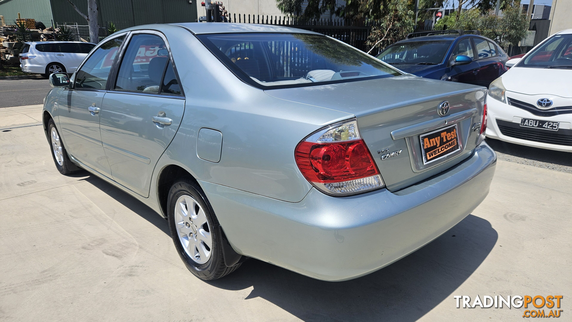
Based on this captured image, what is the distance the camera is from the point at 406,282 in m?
2.52

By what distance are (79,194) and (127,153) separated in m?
1.59

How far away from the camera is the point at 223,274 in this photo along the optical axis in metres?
2.44

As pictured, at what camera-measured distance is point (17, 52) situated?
21.1m

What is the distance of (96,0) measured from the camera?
2794cm

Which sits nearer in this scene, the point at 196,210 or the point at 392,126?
the point at 392,126

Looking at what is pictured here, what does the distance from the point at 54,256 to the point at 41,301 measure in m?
0.57

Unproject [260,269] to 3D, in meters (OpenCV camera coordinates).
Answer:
(-0.18, 0.74, 2.70)

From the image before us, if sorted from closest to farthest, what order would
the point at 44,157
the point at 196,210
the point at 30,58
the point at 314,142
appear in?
the point at 314,142 < the point at 196,210 < the point at 44,157 < the point at 30,58

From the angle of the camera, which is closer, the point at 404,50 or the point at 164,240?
the point at 164,240

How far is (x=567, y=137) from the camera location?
4.58 m

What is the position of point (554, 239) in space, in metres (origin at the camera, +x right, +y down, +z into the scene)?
(2.06, 0.61, 3.02)

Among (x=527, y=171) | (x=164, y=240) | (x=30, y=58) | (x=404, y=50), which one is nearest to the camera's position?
(x=164, y=240)

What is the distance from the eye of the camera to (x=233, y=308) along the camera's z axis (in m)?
2.31

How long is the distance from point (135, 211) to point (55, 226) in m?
0.65

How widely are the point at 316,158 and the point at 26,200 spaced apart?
3527 millimetres

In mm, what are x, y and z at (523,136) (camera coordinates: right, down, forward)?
(2977, -304, 4945)

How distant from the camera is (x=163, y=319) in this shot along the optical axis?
2.22 metres

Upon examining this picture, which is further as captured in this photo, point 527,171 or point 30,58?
point 30,58

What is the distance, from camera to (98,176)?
11.9 ft

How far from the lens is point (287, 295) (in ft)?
7.91

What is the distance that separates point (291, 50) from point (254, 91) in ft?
2.73

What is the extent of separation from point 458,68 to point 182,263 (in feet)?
19.9
